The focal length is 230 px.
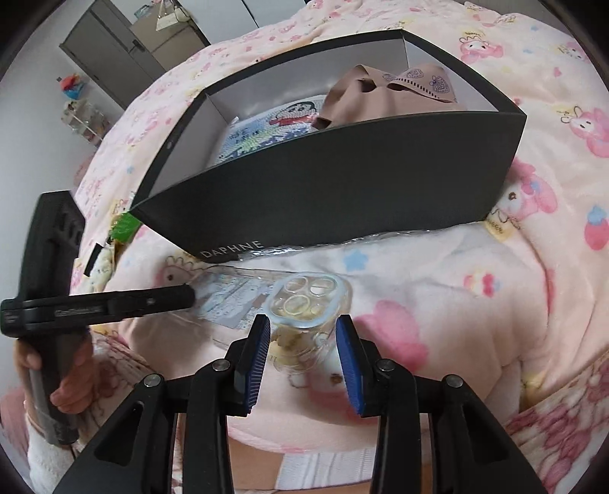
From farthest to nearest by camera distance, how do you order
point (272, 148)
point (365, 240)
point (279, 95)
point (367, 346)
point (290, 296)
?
point (279, 95) > point (365, 240) > point (290, 296) > point (272, 148) > point (367, 346)

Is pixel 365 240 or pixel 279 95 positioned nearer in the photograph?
pixel 365 240

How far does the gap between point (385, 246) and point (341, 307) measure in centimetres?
6.8

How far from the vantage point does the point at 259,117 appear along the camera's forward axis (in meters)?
0.263

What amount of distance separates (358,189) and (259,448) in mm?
208

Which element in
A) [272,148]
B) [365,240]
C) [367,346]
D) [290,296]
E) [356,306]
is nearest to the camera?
[367,346]

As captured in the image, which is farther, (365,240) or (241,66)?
(241,66)

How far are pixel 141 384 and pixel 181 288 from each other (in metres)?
0.112

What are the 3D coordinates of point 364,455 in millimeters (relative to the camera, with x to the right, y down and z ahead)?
(47, 147, 125)

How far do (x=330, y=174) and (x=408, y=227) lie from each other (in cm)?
8.5

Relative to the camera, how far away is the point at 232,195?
146 mm

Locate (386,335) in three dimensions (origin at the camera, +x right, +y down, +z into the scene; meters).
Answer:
(0.046, 0.041, 0.116)

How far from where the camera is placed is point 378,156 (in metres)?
0.114

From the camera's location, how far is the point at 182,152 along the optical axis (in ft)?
0.728

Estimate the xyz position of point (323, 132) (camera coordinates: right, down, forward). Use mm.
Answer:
(11, -62, 103)

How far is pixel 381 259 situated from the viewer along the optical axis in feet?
0.551

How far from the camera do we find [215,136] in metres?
0.281

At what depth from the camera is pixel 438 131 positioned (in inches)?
3.65

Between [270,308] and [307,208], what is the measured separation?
7.3cm

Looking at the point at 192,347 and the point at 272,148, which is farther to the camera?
the point at 192,347

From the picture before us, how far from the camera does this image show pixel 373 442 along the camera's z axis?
114 mm

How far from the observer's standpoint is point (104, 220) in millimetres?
396

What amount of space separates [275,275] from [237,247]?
0.163 ft
